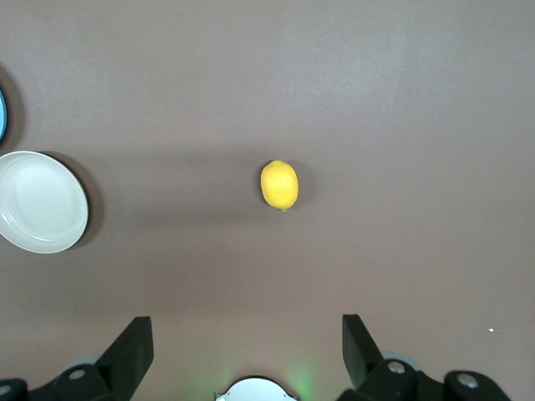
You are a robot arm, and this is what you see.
Find the left/right offset of the lemon at pixel [279, 183] relative to the tips of the gripper. Tell me briefly.
Answer: Close to 3.1 cm right.
how far forward along the tool axis is the lemon at pixel [279, 183] relative to the finger tips
Tell me briefly.
Answer: Roughly 37.5 cm.
vertical offset, wrist-cam image, gripper line to the lemon at pixel [279, 183]
Answer in a sentence.
Answer: That's 4.7 cm up, gripper frame.
